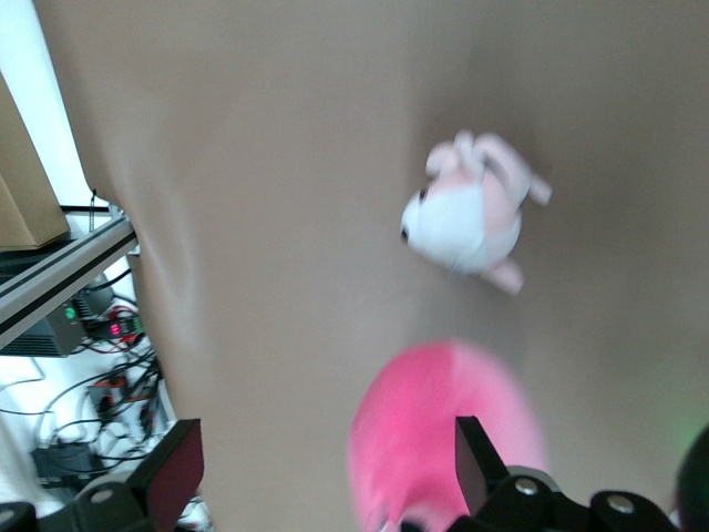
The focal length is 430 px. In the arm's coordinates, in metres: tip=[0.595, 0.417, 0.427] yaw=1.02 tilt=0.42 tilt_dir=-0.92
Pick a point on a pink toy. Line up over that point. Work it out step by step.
Pink toy: pixel (443, 433)
Going straight down, the gripper lands at: (398, 150)
Error right in the picture ~ 0.056 m
Error up in the picture ~ -0.108 m
Picture right, in the arm's axes = (cos(yaw), sin(yaw)) = (cos(1.02), sin(1.02)) = (0.523, 0.852)
Picture up, in the arm's axes = (-sin(yaw), cos(yaw)) = (-0.852, 0.523)
Move = error right * picture right + error up * picture up = 0.056 * (0.523, 0.852) + (-0.108) * (-0.852, 0.523) = (0.121, -0.009) m
New position = tip + move = (0.595, 0.417) + (0.121, -0.009) = (0.716, 0.408) m
Length of the move = sqrt(0.121**2 + (-0.009)**2) = 0.121 m
Already lined up (within 0.02 m)? 0.121 >= 0.02, so no
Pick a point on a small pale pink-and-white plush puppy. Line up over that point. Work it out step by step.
Small pale pink-and-white plush puppy: pixel (471, 216)
Going straight down, the gripper lands at: (398, 150)
Error right in the picture ~ 0.078 m
Error up in the picture ~ -0.019 m
Picture right, in the arm's axes = (cos(yaw), sin(yaw)) = (cos(1.02), sin(1.02)) = (0.523, 0.852)
Picture up, in the arm's axes = (-sin(yaw), cos(yaw)) = (-0.852, 0.523)
Move = error right * picture right + error up * picture up = 0.078 * (0.523, 0.852) + (-0.019) * (-0.852, 0.523) = (0.057, 0.057) m
New position = tip + move = (0.595, 0.417) + (0.057, 0.057) = (0.652, 0.474) m
Length of the move = sqrt(0.057**2 + 0.057**2) = 0.081 m
Already lined up (within 0.02 m)? 0.081 >= 0.02, so no
